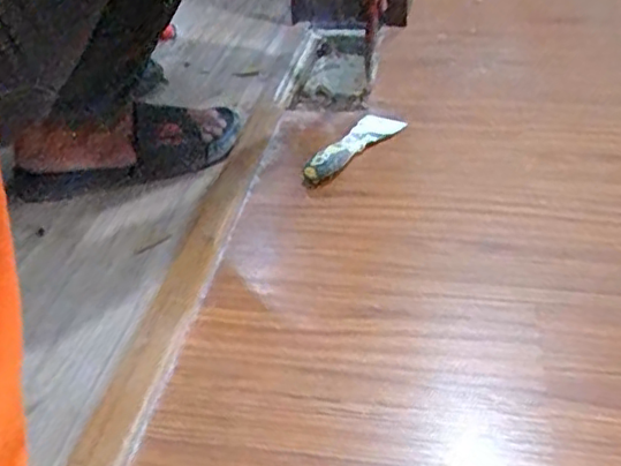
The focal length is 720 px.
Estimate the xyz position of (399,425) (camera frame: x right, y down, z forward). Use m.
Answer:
(0.068, 0.146, 0.547)

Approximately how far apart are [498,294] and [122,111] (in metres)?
0.499

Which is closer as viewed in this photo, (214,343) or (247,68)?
(214,343)

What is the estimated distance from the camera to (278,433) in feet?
1.790

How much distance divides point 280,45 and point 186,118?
0.358 metres

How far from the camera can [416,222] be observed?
2.518 feet

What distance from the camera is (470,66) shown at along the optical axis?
1107 mm

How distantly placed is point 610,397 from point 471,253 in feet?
0.661

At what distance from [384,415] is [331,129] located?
46.0cm

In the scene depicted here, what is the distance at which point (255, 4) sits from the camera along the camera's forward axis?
1.359 metres

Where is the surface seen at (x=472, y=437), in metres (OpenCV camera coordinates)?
(0.121, 0.152, 0.534)

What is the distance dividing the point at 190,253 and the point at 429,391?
0.289 m

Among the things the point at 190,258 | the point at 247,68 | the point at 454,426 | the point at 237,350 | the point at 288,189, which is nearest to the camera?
the point at 454,426

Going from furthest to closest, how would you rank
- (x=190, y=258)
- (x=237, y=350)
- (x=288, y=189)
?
(x=288, y=189) > (x=190, y=258) > (x=237, y=350)

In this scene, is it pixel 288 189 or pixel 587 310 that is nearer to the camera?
pixel 587 310

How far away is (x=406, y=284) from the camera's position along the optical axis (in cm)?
67.7

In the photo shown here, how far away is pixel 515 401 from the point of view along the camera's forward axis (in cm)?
56.3

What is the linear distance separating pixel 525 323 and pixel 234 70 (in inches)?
27.06

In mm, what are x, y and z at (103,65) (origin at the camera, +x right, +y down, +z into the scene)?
(-249, -201, 860)

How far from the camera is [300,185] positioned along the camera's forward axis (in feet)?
2.699

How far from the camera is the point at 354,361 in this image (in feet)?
1.965

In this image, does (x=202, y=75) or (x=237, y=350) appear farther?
(x=202, y=75)

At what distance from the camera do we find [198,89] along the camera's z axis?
1.127m
